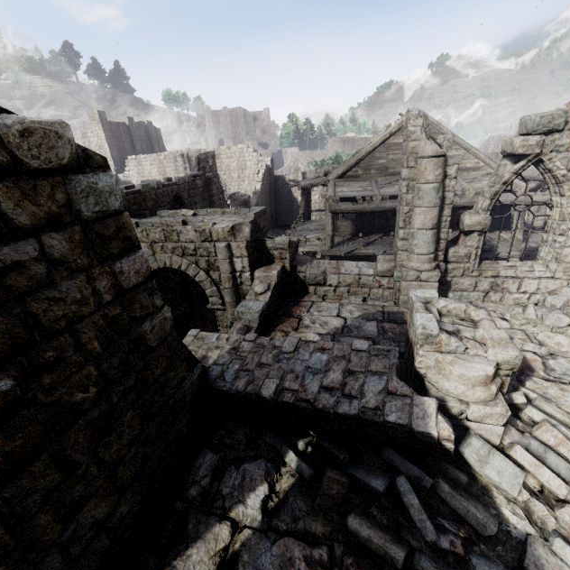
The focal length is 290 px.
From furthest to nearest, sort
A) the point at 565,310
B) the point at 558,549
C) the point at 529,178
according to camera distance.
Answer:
the point at 529,178 → the point at 565,310 → the point at 558,549

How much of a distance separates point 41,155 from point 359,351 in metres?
4.67

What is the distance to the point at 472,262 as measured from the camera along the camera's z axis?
28.0 ft

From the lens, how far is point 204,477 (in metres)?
4.61

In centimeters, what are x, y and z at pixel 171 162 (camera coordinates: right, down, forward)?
(-1315, -1422, 3361)

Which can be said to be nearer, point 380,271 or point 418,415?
point 418,415

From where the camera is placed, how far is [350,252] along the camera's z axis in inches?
573

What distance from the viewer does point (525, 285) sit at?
8.45 metres

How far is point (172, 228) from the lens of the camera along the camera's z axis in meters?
9.43

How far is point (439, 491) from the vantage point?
3656mm

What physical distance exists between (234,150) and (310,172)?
8727mm

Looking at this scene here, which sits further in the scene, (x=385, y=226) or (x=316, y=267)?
(x=385, y=226)

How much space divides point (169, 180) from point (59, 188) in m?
13.5

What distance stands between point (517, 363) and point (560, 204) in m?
6.29

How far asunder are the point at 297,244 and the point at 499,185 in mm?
6082

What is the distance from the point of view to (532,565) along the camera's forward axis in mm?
3138

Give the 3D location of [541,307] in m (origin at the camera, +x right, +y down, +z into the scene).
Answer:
(6.86, 0.59, 7.70)

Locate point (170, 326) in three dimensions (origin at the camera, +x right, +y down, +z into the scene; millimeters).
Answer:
(-1738, 622, 4373)

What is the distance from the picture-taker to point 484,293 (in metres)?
8.82

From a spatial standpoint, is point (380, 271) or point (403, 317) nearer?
point (403, 317)

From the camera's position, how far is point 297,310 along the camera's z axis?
931 cm

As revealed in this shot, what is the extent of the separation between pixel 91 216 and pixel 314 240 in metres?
14.6

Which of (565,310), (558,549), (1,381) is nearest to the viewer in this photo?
(1,381)
